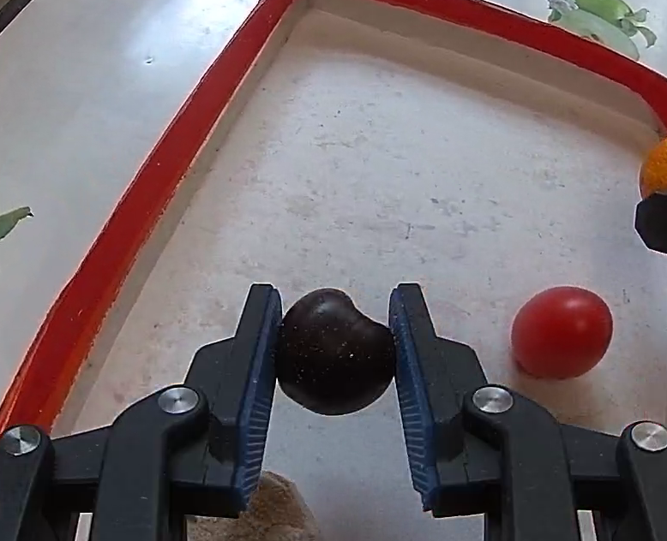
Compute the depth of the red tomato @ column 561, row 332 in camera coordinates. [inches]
5.7 in
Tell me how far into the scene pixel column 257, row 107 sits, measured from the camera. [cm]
20.4 cm
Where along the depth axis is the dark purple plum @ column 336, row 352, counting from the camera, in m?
0.111 m
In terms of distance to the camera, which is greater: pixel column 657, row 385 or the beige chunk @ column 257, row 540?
pixel column 657, row 385
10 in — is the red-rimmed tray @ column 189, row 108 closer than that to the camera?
yes
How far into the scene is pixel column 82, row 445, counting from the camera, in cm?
7.9 cm
